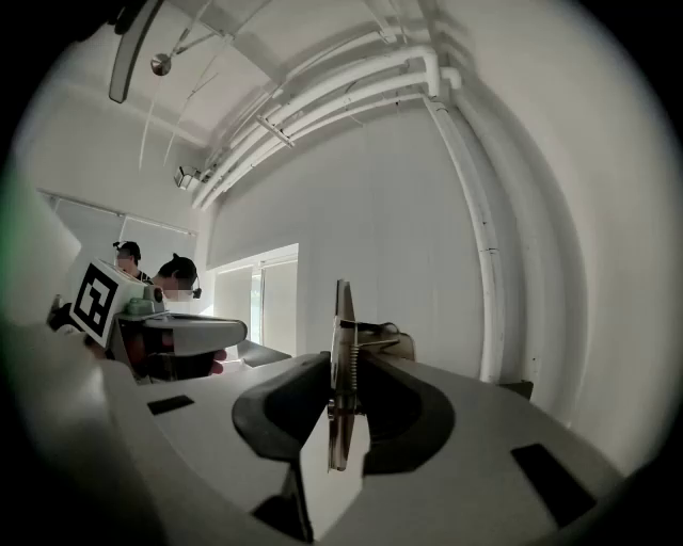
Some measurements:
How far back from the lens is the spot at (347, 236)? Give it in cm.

Its depth is about 101.5 cm.

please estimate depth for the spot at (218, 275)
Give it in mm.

Roughly 2144 mm.

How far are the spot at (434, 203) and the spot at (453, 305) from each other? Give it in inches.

Estimated: 22.3 in.

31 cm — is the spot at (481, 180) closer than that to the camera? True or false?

False

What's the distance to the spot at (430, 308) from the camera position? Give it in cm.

Around 73.1 cm.

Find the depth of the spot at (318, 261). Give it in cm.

Somewhere near 107.7 cm.

